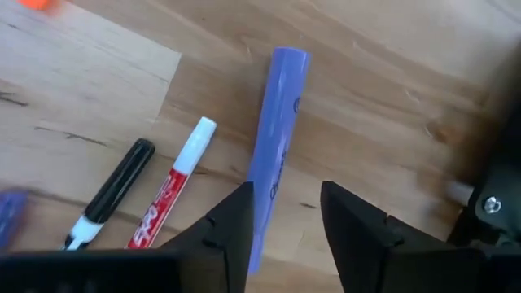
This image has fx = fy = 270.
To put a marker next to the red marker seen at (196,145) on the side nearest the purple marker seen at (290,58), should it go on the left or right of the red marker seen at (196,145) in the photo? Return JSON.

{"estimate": "right"}

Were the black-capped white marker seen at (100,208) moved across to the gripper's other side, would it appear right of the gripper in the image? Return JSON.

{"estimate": "yes"}

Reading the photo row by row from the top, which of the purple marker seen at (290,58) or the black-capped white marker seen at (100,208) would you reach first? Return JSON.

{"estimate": "the purple marker"}

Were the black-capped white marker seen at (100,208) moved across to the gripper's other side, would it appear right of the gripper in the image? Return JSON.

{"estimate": "yes"}

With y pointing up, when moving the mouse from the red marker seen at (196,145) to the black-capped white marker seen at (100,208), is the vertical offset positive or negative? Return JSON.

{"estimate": "negative"}

